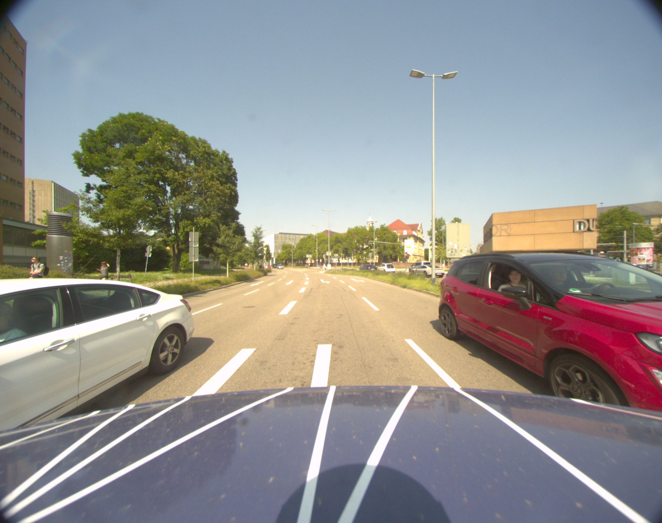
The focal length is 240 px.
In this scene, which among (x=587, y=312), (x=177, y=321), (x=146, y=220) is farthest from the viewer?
(x=146, y=220)

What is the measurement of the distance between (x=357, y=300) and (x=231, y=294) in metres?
8.20

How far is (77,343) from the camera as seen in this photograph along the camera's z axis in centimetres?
238

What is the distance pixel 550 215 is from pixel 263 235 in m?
34.5

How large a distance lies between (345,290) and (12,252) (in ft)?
86.8

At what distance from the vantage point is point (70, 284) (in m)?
12.8

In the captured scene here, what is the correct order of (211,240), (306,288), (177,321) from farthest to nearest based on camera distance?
(211,240)
(306,288)
(177,321)

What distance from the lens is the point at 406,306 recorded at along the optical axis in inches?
348

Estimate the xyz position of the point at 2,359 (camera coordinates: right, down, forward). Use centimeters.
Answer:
(-277, 83, 203)

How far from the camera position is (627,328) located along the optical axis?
2025 millimetres

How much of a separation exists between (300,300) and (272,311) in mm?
2464

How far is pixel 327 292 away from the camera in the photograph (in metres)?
13.9

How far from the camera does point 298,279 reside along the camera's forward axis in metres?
26.6

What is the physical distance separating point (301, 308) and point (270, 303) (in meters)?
1.89

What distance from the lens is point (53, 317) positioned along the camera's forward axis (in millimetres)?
2331

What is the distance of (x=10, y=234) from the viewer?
19.1m

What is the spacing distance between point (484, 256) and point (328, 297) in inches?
1504

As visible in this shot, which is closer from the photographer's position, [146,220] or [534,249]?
[146,220]

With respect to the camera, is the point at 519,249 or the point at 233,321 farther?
the point at 519,249

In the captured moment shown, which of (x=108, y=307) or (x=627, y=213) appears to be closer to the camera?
(x=108, y=307)

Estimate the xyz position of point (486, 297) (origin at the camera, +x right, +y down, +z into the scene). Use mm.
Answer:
(2280, 531, 3502)

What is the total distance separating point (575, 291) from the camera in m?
3.48

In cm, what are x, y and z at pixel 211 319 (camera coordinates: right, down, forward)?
(-388, 187, 780)
